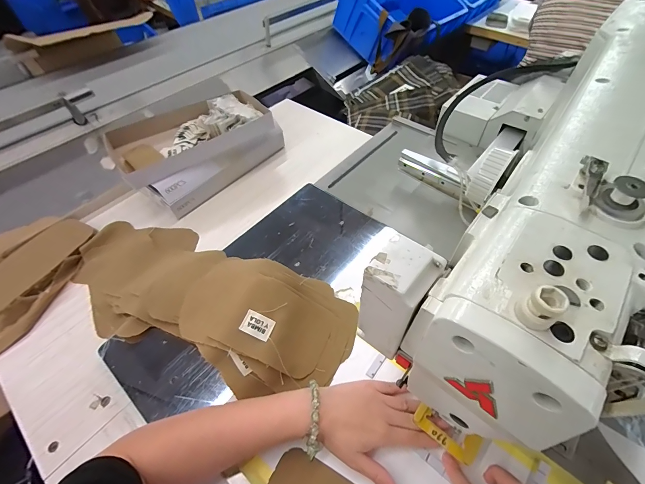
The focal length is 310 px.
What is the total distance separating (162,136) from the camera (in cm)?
67.7

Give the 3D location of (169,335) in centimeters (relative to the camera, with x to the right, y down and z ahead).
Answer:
(-22.2, 13.5, 45.0)

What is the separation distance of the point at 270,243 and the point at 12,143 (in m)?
0.785

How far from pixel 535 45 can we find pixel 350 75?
66.6cm

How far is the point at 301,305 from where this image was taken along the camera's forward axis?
0.425 m

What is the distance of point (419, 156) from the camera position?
585 millimetres

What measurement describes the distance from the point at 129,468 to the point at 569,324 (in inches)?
14.72

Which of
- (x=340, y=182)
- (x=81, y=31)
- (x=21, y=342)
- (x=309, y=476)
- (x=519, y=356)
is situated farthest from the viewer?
(x=81, y=31)

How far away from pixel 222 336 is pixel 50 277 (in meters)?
0.360

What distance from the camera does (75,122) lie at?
88.1 cm

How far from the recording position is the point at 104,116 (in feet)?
3.027

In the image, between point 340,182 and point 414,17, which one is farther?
point 414,17

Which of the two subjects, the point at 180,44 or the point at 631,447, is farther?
the point at 180,44

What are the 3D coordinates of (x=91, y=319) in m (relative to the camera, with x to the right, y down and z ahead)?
(-0.361, 0.122, 0.486)

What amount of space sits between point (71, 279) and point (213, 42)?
1.398 m

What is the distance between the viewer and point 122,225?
597 mm

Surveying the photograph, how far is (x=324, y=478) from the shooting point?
13.58 inches

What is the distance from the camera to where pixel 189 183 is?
606 mm

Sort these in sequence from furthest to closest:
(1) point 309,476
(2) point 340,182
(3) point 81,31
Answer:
1. (3) point 81,31
2. (2) point 340,182
3. (1) point 309,476

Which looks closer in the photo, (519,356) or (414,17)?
(519,356)

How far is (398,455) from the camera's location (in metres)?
0.353

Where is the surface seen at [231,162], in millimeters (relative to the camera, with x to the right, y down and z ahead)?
(-192, -168, 655)

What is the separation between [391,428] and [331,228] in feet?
1.070
